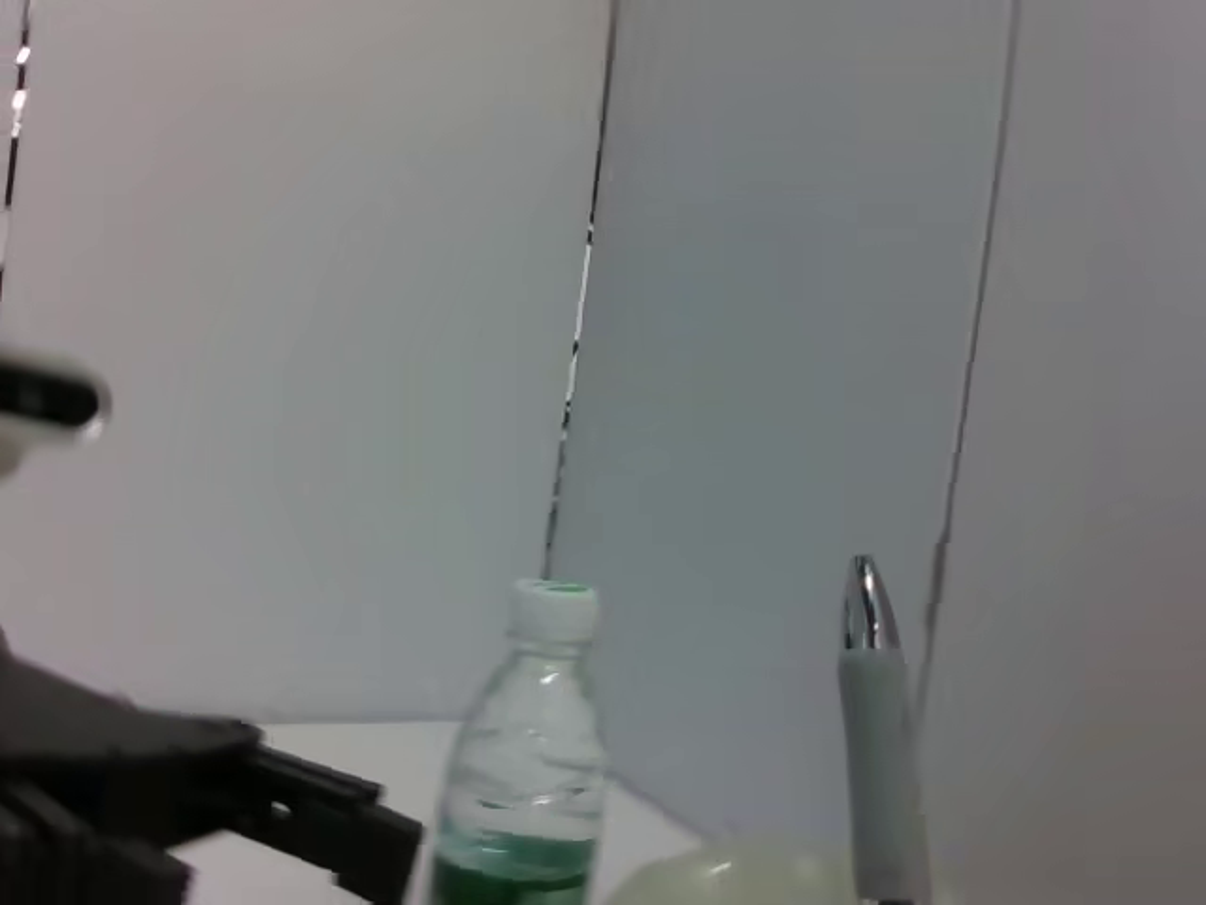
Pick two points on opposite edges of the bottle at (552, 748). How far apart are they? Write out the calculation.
Physical size ≈ 5.1 cm
Endpoints: (459, 738), (603, 755)
Apparent size = √((603 - 459)² + (755 - 738)²) = 145 px
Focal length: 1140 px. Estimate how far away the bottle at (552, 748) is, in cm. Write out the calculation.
Distance = focal length · physical size / apparent size = 1140 · 5.1 / 145 = 40.1 cm
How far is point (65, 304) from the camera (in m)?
0.713
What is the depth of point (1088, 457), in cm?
50.6
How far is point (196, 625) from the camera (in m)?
0.773
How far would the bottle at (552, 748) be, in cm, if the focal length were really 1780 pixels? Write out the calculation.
Distance = focal length · physical size / apparent size = 1780 · 5.1 / 145 = 62.6 cm
